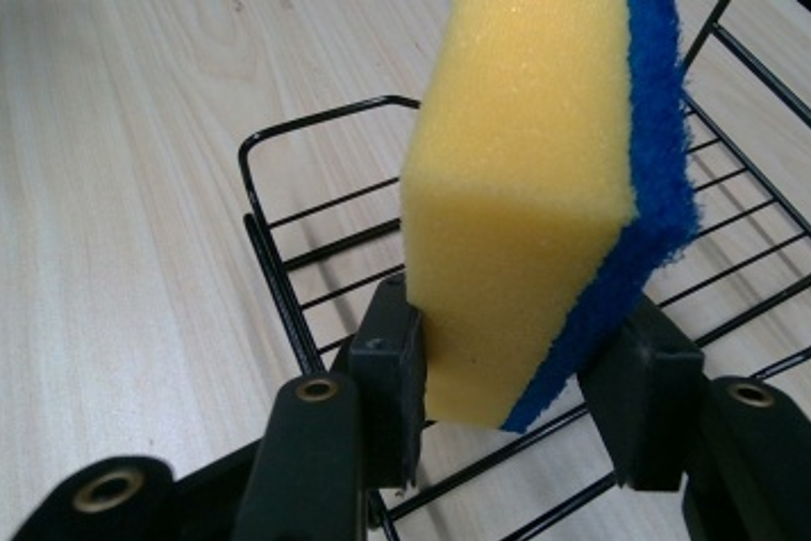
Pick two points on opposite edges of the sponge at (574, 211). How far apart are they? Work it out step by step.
Real span ≈ 3.6 cm
Opposite edges: (402, 219), (693, 207)
Span in the image = √((693 − 402)² + (219 − 207)²) = 291 px
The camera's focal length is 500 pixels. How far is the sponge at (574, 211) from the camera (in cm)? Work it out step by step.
Depth = focal length × real span / span in the image = 500 × 3.6 / 291 = 6.2 cm
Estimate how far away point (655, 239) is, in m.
0.060
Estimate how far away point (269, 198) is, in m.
0.224
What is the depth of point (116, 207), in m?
0.216
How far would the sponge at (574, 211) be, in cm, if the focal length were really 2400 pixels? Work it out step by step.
Depth = focal length × real span / span in the image = 2400 × 3.6 / 291 = 29.7 cm
